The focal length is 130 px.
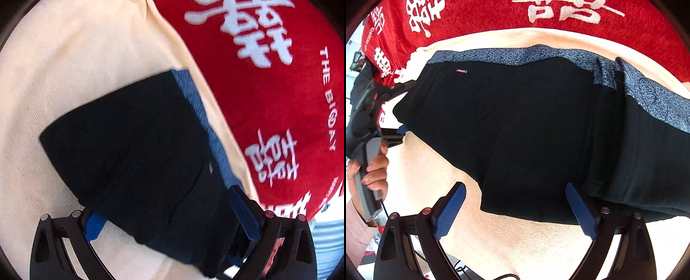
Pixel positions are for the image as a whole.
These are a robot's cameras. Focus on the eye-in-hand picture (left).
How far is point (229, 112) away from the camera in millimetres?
249

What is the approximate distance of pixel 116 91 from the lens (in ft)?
0.361

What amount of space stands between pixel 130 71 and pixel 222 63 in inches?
6.12

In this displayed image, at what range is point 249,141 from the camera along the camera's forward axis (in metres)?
0.277

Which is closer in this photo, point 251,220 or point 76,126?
point 251,220

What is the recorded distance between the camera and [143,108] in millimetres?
125

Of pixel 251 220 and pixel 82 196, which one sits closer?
pixel 251 220

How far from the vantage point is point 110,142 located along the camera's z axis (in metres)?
0.104

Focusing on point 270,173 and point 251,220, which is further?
point 270,173

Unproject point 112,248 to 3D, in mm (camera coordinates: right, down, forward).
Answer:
(-61, 103, 95)

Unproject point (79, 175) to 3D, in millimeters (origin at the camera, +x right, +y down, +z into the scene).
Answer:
(-74, 23, 84)

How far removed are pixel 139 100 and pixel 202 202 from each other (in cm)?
16.2

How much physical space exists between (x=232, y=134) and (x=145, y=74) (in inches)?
8.89

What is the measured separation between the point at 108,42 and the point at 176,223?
0.801 feet

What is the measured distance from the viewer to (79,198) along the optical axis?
0.269 feet

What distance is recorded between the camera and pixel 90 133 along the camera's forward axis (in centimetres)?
9.2

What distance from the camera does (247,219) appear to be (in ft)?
0.222
